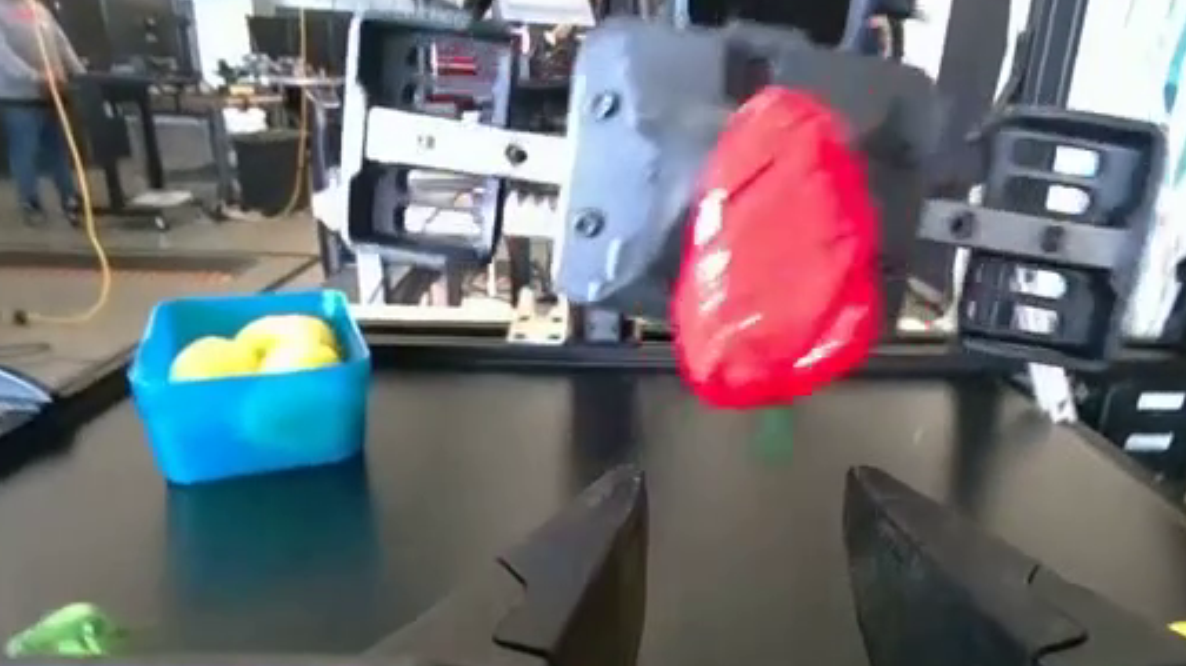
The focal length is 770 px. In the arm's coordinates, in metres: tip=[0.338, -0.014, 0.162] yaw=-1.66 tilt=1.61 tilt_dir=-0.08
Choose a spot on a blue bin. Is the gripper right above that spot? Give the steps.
Blue bin: pixel (274, 422)
Where the gripper would land: (755, 506)
Error right in the picture ~ -0.244 m
Error up in the picture ~ 0.303 m
Picture right, in the arm's axes = (cos(yaw), sin(yaw)) = (cos(-1.66), sin(-1.66)) = (-0.089, -0.996)
Picture up, in the arm's axes = (-sin(yaw), cos(yaw)) = (0.996, -0.089)
Move = error right * picture right + error up * picture up = -0.244 * (-0.089, -0.996) + 0.303 * (0.996, -0.089) = (0.324, 0.216) m
Goal = tip + move = (0.338, -0.014) + (0.324, 0.216) = (0.662, 0.202) m
Distance to move = sqrt(0.324**2 + 0.216**2) = 0.389 m
Lined up (within 0.02 m)? 0.389 >= 0.02, so no
